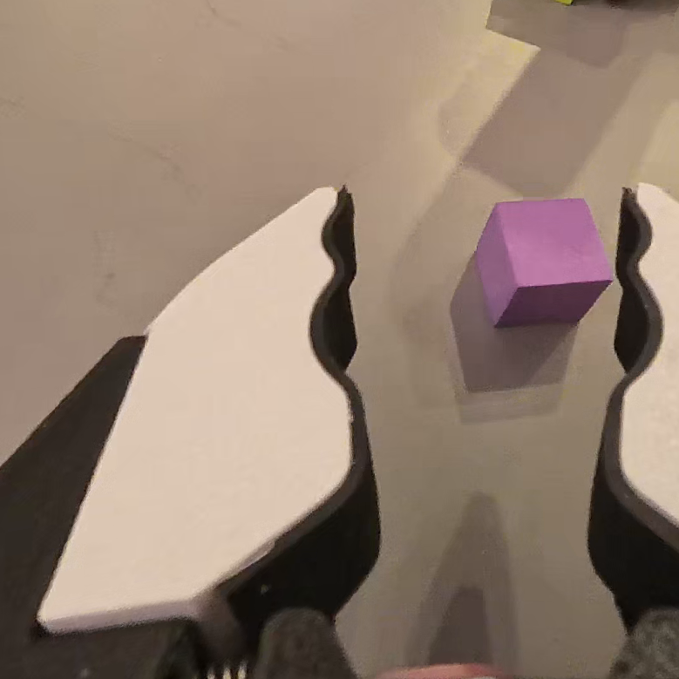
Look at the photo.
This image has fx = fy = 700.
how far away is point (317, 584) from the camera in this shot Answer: 7.6cm
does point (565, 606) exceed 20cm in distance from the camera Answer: no
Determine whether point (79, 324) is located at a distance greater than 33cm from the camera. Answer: no
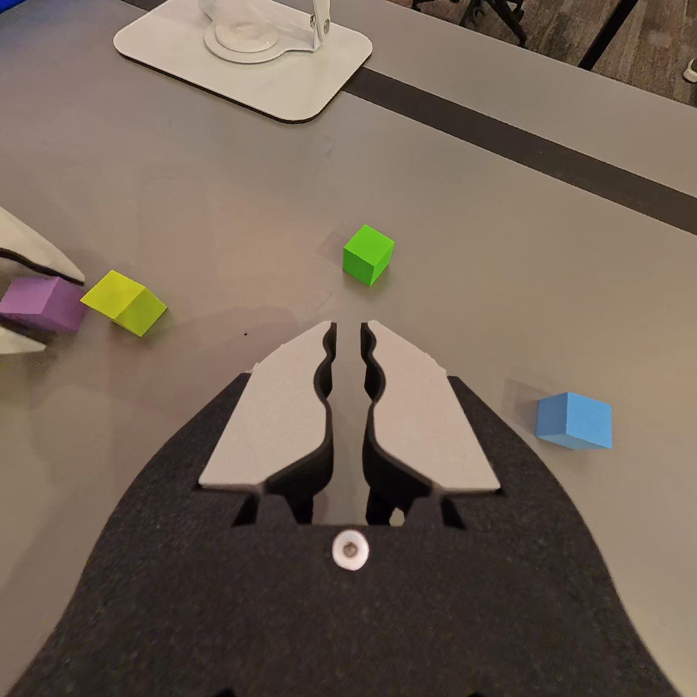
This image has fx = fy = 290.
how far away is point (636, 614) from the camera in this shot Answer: 15.2cm
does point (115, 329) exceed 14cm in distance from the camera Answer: yes
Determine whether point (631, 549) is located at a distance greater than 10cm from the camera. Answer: yes
